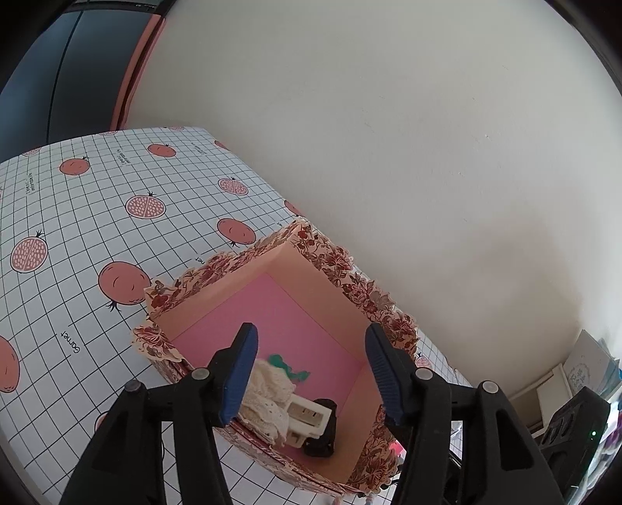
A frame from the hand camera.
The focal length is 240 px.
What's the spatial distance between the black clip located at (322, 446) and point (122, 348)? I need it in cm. Approximately 23.4 centimeters.
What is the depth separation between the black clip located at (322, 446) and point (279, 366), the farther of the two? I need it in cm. Approximately 6.9 centimeters.
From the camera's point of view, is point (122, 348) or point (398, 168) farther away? Point (398, 168).
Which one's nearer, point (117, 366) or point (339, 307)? Point (117, 366).
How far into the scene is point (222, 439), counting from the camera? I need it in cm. Approximately 18.1 centimeters.
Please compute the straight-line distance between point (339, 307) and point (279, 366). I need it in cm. Approximately 12.1 centimeters.
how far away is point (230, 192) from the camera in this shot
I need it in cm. Approximately 46.1 centimeters.
